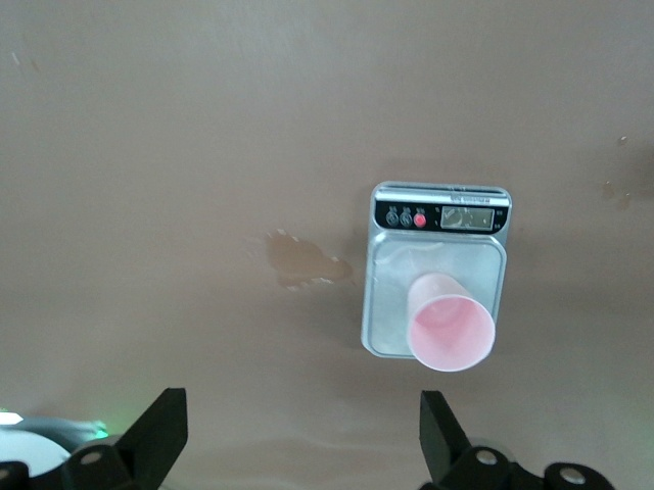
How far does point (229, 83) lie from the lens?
15.97 inches

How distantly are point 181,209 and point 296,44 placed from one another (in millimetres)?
217

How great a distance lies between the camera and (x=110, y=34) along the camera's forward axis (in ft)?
1.302

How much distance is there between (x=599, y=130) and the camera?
401mm

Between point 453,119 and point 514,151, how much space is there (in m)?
0.073

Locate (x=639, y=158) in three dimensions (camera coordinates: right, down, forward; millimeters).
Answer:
(320, -94, 407)

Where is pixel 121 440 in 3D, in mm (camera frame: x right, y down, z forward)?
(-62, 57, 117)

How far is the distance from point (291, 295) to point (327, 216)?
4.18 inches

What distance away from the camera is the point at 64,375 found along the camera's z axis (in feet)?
1.728

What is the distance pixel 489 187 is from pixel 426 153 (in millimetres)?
74

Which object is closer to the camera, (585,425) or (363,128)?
(363,128)

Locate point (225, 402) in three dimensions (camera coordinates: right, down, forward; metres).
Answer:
(-0.140, 0.205, 0.527)

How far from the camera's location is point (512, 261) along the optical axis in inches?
17.64

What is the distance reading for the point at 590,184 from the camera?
41.7 cm

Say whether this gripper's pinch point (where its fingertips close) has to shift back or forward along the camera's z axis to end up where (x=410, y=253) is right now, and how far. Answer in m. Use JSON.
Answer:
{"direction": "forward", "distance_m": 0.251}

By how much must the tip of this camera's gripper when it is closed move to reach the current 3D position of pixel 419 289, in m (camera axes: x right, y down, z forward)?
(0.099, -0.023, 0.228)

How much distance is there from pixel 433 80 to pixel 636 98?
0.201 m

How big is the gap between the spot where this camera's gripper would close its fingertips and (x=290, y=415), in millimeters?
401

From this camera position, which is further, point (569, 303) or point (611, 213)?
point (569, 303)

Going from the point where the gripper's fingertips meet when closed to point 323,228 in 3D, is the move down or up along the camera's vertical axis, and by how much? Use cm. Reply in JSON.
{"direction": "up", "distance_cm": 8.6}

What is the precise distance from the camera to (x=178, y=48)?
39.8cm

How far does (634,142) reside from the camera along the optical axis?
15.83 inches

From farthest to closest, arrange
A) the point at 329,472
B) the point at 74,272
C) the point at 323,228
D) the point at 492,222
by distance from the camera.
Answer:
the point at 329,472 > the point at 74,272 > the point at 323,228 > the point at 492,222

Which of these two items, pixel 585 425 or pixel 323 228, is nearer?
pixel 323 228

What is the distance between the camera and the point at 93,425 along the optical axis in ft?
1.803

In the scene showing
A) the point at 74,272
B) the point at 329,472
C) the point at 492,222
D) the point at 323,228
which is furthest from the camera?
the point at 329,472

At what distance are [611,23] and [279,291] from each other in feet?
1.416
